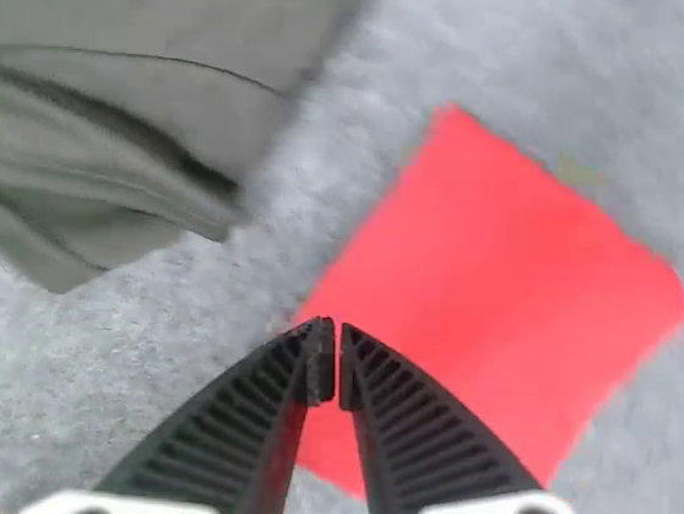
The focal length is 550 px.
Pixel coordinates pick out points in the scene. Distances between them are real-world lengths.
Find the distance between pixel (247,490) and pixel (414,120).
19.6 centimeters
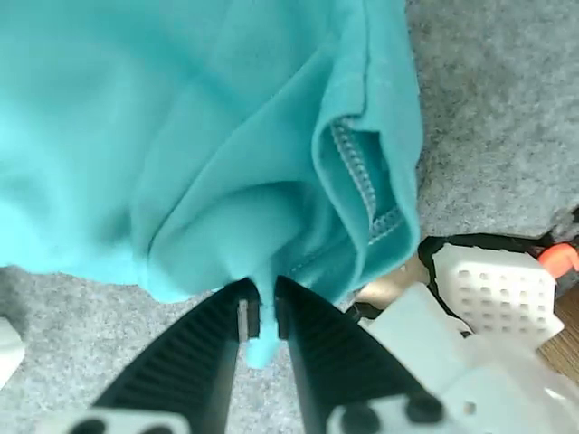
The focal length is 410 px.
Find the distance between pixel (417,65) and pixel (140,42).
9.8 centimeters
